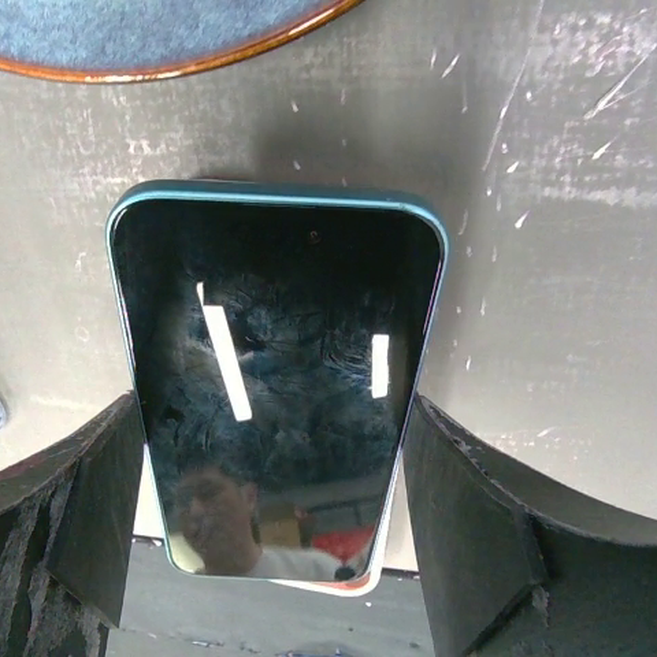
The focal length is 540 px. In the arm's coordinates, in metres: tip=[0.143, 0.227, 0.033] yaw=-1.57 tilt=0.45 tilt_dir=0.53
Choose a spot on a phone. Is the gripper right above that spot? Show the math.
Phone: pixel (281, 356)
Going straight down, the gripper lands at: (279, 406)
Offset right in the picture ≈ 0.004 m
Offset up in the picture ≈ 0.024 m
Picture right, in the arm's axes = (cos(yaw), sin(yaw)) = (cos(-1.57), sin(-1.57)) = (0.001, -1.000)
Picture up, in the arm's axes = (-sin(yaw), cos(yaw)) = (1.000, 0.001)
Move = offset right · picture right + offset up · picture up = 0.004 · (0.001, -1.000) + 0.024 · (1.000, 0.001) = (0.024, -0.004) m
Target = tip + move = (0.143, 0.227) + (0.024, -0.004) = (0.167, 0.223) m
Length of the move = √(0.024² + (-0.004)²) = 0.024 m
Lined up (within 0.02 m)? 0.024 ≥ 0.02, so no
